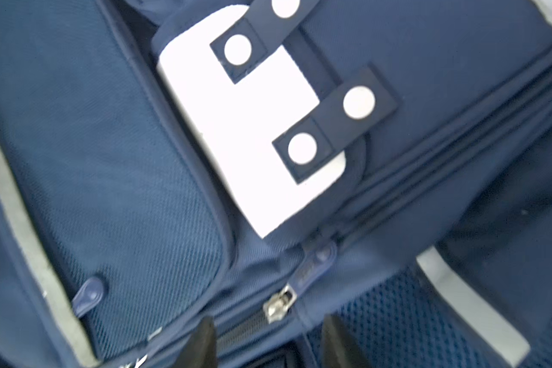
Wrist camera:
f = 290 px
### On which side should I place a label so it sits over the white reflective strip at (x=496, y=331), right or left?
right

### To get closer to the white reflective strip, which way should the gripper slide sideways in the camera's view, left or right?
right

